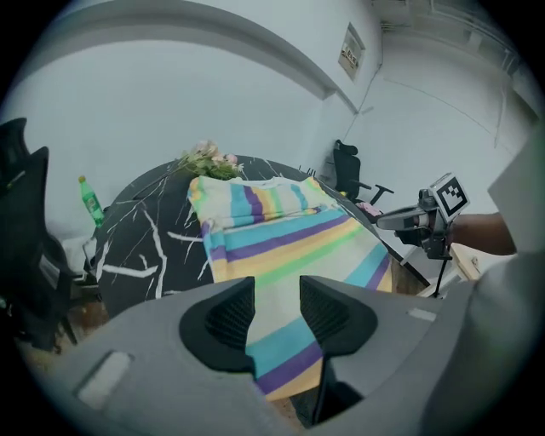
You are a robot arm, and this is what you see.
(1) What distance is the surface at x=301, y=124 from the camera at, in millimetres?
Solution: Somewhere near 1071 mm.
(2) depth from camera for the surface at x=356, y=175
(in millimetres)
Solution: Maybe 1467 mm.
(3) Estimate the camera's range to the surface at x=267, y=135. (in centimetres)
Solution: Around 97 cm.
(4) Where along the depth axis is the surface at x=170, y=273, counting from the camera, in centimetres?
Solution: It's roughly 14 cm from the lens.
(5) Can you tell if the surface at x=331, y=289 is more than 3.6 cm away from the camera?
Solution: yes
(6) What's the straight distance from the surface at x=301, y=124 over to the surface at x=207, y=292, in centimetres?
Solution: About 138 cm, straight-line.
